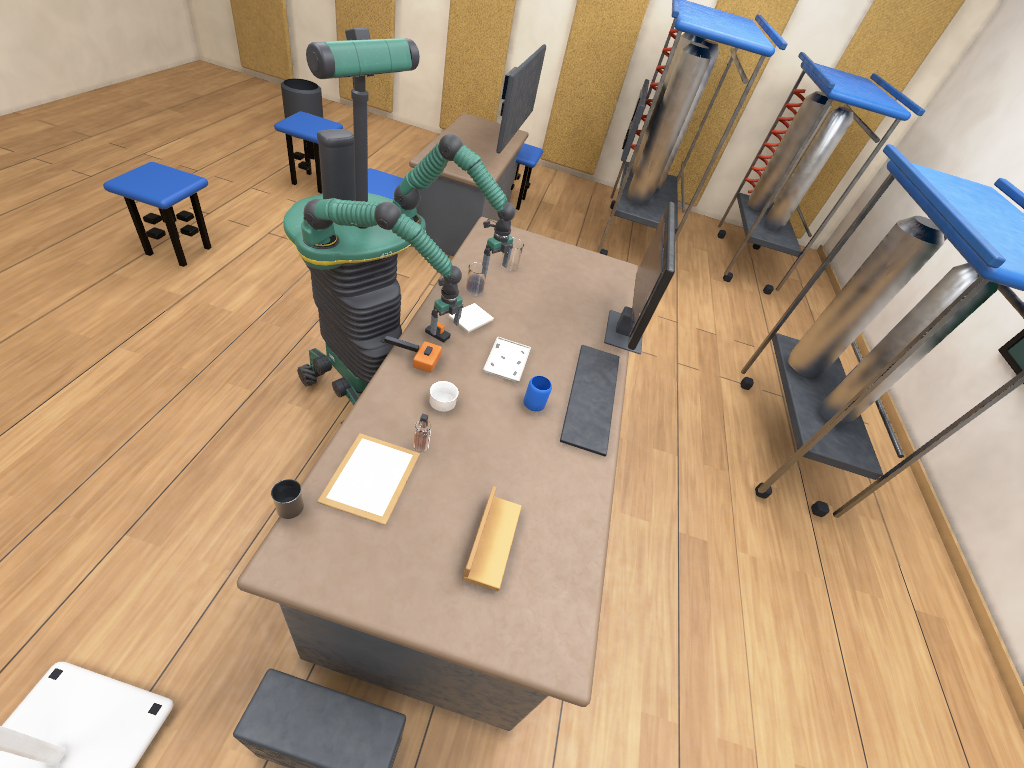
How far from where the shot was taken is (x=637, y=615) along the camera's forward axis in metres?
2.23

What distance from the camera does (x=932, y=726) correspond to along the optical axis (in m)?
2.15

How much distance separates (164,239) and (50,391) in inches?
56.02

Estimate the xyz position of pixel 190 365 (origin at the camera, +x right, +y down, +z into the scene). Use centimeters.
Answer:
(-177.2, -10.2, 269.5)

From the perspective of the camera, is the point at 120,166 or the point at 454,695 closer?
the point at 454,695

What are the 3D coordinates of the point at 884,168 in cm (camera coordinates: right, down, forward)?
(363.8, -210.5, 477.4)

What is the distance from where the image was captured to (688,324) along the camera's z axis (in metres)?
3.96

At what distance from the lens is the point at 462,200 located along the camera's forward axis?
3.61m

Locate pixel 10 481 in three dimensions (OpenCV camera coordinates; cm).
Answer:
(-214.4, 41.7, 209.0)

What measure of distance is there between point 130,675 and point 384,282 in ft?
5.72

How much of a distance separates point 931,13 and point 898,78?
46.0 cm

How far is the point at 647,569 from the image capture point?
2.40m

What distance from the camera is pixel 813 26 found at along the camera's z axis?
4.27m

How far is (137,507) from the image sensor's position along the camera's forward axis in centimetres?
212.1

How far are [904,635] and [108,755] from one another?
3345 mm

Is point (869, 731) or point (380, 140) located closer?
point (869, 731)

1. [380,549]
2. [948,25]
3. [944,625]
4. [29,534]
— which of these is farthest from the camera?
[948,25]

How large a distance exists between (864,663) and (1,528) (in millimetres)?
3785

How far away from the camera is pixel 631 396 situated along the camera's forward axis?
323.4 cm

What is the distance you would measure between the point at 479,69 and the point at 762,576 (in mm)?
5190

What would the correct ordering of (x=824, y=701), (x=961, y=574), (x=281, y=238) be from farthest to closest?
(x=281, y=238) > (x=961, y=574) > (x=824, y=701)

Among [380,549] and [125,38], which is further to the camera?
[125,38]

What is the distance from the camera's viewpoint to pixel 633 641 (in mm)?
2150
